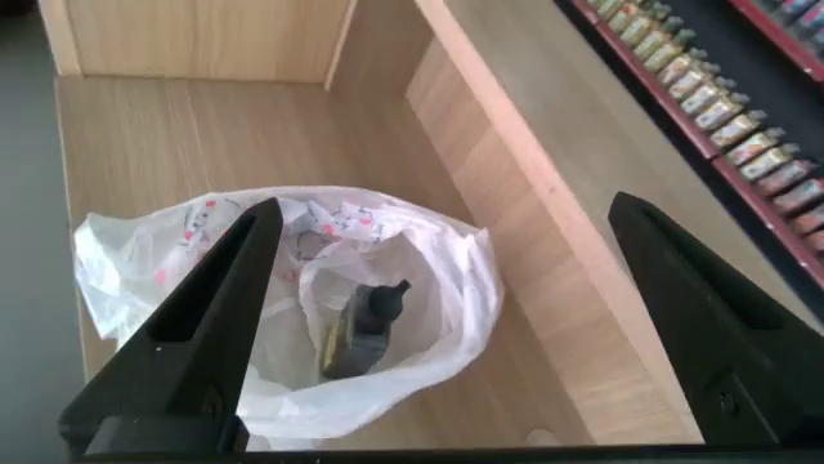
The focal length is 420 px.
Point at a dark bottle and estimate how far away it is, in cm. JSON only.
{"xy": [358, 335], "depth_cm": 34.9}
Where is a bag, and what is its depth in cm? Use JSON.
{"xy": [362, 237], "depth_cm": 43.8}
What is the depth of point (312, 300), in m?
0.436
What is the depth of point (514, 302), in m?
0.547
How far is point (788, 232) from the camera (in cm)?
147.1
